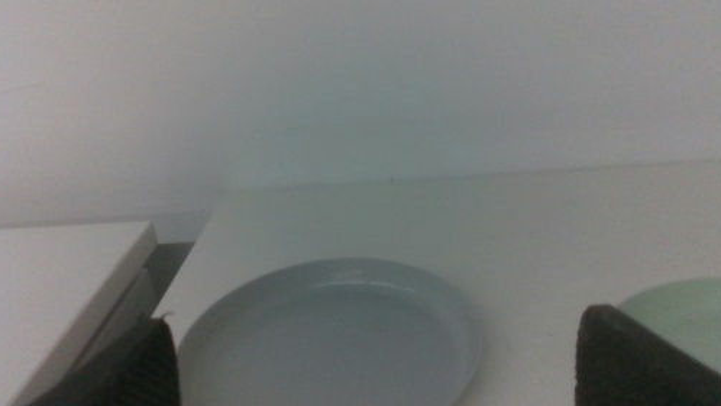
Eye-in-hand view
Q: What distance separates point column 695, row 123 from the camera?
A: 24.2 inches
Q: Please report the distance between the lens and point column 633, row 258.
A: 18.9 inches
Q: Looking at this photo, what's the depth of point column 197, row 203?
A: 26.9 inches
Q: Guess how far point column 511, row 213 is from the lens.
A: 22.2 inches
Q: In this image, is point column 34, row 212 over 60 inches away from the camera? Reply YES or NO.
A: NO
Q: farther from camera: point column 384, row 393 than point column 296, row 65? Reply YES or NO.
A: NO
Q: Roughly how far is point column 197, row 203 from point column 34, row 212 in the actual scene?
A: 7.0 inches
Q: How far is point column 384, row 393 away from point column 511, row 213?
A: 9.5 inches
